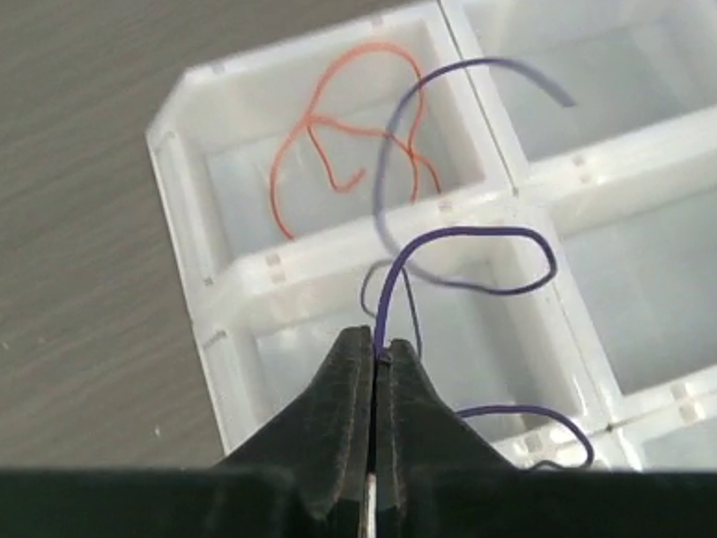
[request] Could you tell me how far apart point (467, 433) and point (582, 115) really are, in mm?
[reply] 390
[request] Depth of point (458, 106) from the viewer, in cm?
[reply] 37.2
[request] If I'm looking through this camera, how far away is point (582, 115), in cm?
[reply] 44.5
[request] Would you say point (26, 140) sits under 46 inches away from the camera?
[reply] Yes.
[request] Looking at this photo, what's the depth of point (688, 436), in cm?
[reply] 38.6
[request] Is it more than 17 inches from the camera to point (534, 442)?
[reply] No.
